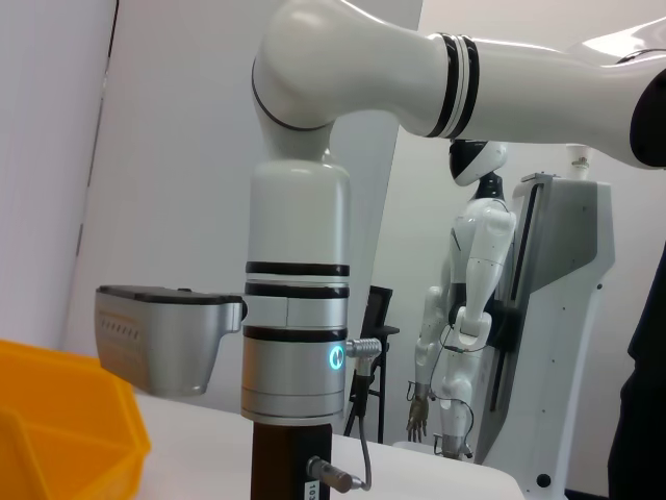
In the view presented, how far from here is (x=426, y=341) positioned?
230.7 centimetres

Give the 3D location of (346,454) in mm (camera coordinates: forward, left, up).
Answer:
(737, -23, -234)

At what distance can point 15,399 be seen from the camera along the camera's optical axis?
1.676 feet

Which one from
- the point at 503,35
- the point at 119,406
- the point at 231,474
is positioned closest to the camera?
the point at 119,406

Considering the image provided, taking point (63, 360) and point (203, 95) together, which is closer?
point (63, 360)

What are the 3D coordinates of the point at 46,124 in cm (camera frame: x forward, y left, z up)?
(73.1, 32.0, 14.7)

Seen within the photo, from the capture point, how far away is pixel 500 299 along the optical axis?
2.06 metres

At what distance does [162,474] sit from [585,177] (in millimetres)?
1773

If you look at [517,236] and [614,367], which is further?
[614,367]

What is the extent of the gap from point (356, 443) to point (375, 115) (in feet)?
1.36

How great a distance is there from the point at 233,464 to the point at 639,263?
8.539 ft

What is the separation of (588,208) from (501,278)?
1.113 feet

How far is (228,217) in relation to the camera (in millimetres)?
845

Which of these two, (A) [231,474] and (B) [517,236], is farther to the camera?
(B) [517,236]

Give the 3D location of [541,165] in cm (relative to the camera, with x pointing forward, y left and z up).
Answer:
(273.5, -92.4, 37.6)

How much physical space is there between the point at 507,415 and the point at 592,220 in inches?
25.82

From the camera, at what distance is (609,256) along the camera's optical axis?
1.91 m

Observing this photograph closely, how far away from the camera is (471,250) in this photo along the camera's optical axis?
1.90 meters

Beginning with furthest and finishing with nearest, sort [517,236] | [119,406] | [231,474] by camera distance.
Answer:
[517,236] > [231,474] > [119,406]

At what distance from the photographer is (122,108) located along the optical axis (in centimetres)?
85.4

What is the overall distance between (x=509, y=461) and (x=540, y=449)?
0.10 metres

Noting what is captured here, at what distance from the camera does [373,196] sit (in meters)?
0.83

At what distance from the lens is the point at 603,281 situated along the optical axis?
6.301 feet
